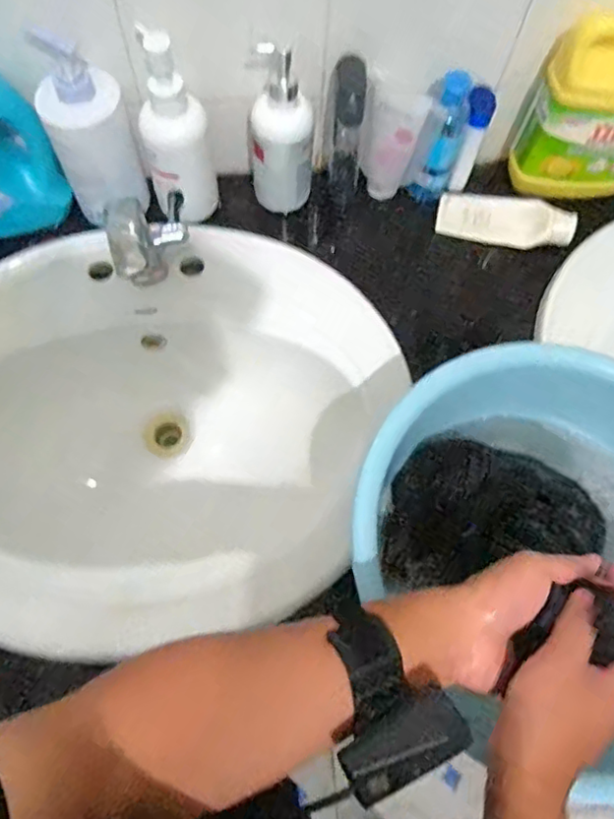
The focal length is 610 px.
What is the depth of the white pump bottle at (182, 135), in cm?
64.3
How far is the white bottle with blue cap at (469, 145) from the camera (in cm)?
71.3
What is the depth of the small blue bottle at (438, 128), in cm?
69.7
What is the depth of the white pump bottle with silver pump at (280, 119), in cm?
67.0
